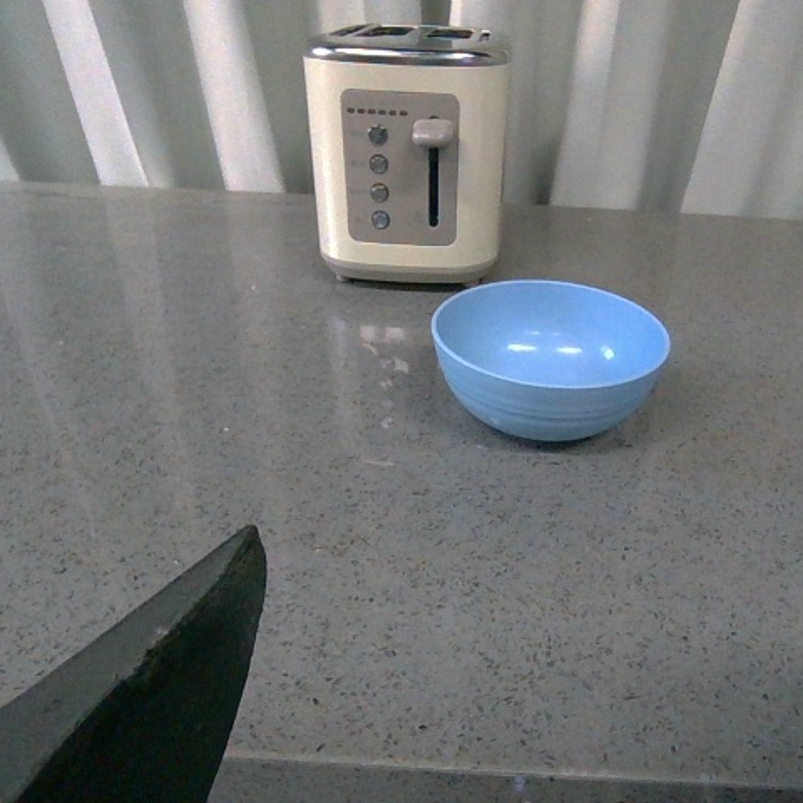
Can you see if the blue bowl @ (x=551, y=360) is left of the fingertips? Nope
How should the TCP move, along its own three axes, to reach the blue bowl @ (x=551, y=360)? Right: 4.2 cm, down: 12.3 cm and forward: 32.3 cm
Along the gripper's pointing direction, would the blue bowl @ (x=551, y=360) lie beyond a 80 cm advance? Nope
